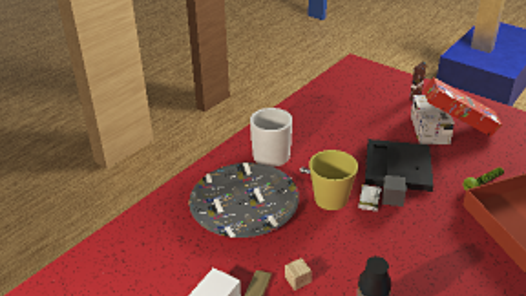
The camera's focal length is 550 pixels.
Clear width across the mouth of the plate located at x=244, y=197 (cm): 17.9 cm
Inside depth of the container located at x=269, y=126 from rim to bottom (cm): 8.2 cm
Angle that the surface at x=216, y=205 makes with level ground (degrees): 3 deg
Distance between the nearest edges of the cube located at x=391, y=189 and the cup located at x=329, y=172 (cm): 5.5 cm
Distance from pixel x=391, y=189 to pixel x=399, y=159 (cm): 11.6 cm
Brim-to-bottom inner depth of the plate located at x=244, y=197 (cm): 1.3 cm
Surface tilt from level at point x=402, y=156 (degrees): 0 deg
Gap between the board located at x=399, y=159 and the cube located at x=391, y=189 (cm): 1.1 cm
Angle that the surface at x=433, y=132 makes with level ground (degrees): 88 deg
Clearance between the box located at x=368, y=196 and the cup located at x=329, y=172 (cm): 2.0 cm
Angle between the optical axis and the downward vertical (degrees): 53 deg
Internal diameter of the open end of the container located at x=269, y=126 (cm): 6.9 cm
